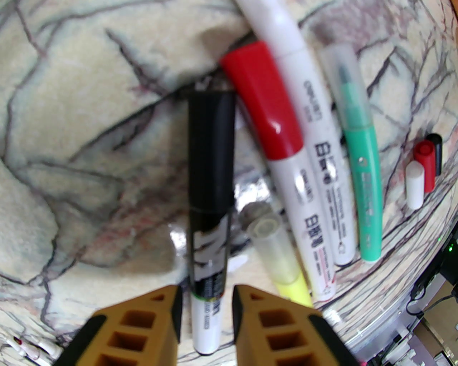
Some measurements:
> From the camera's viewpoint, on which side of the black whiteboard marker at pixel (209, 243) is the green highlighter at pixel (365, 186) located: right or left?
Right
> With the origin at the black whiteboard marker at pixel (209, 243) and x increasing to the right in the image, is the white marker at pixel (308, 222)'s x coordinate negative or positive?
Positive
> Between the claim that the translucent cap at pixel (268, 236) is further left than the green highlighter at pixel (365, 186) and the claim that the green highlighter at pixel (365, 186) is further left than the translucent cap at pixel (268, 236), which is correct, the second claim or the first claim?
The first claim
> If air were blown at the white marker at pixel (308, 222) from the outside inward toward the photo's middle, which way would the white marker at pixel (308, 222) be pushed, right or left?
Left
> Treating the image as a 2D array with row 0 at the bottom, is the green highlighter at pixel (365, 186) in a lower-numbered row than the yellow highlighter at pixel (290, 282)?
No
